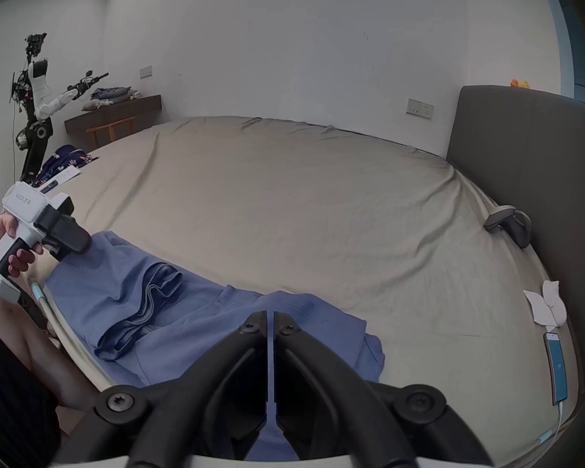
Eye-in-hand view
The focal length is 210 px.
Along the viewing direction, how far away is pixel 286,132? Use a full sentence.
Judging by eye, pixel 286,132 is 100.8 cm from the camera.
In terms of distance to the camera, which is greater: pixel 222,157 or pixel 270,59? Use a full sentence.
As for pixel 222,157 and pixel 270,59, the farther away is pixel 270,59.
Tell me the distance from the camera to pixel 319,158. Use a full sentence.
Pixel 319,158 has a depth from the camera of 71.0 cm.
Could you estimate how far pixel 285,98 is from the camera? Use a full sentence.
Pixel 285,98 has a depth from the camera of 121.3 cm.
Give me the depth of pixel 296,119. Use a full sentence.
The distance between the camera and pixel 296,119 comes out to 128.2 cm.
